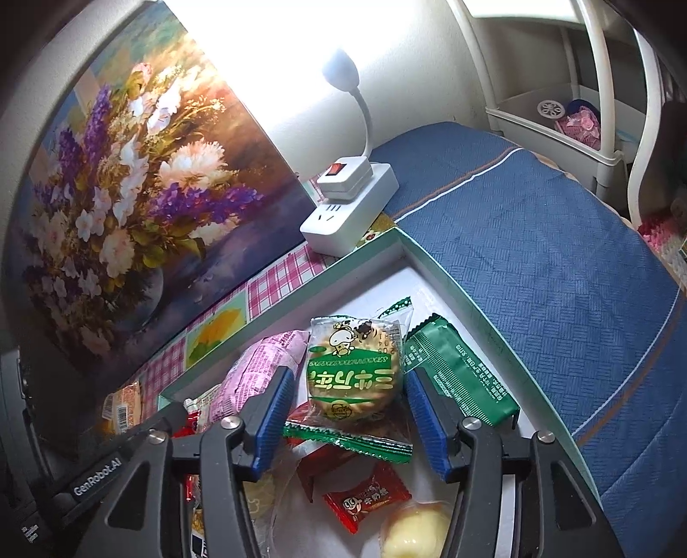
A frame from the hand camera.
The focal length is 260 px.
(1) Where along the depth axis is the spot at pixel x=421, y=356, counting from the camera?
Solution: It's roughly 133mm from the lens.
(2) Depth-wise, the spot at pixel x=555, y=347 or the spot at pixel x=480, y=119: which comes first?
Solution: Closer: the spot at pixel x=555, y=347
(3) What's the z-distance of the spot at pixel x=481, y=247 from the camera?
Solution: The camera is 181mm from the spot at pixel x=481, y=247.
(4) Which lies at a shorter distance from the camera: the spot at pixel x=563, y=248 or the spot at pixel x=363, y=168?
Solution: Pretty sure it's the spot at pixel x=563, y=248.
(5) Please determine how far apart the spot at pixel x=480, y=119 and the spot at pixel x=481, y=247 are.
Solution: The distance is about 335mm.
